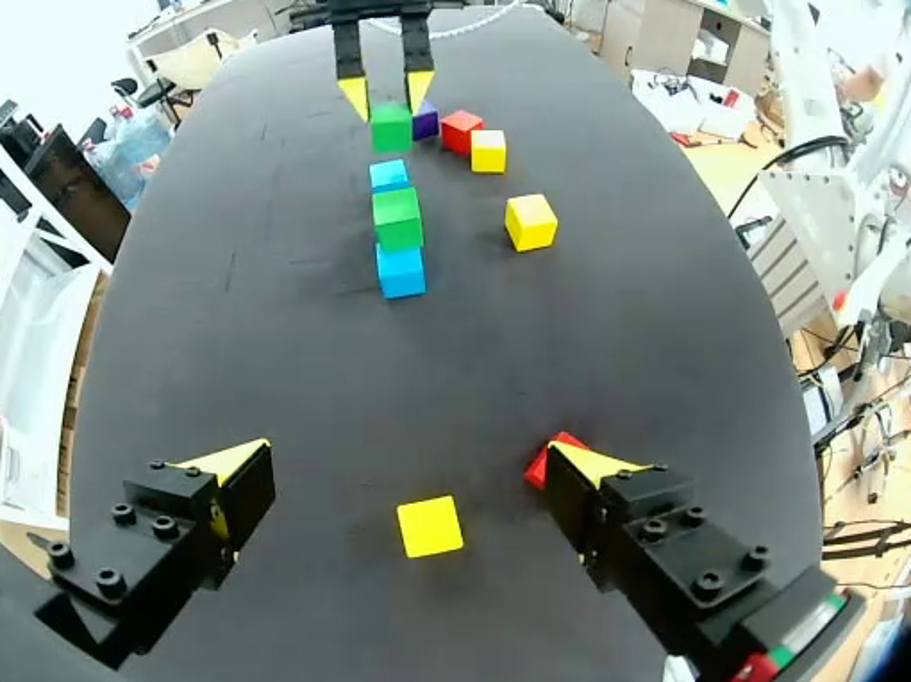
between the red cube seen at <458, 124> and the green cube seen at <399, 231> which is further from camera
Tell me briefly.
the red cube
Distance of the placed yellow cube seen at <490, 149> relative to the red cube seen at <458, 124> in millimetres? Tell me briefly.
About 48 mm.
Any idea how wide the green cube seen at <399, 231> is in millimetres? Tell me briefly.
30 mm or so.
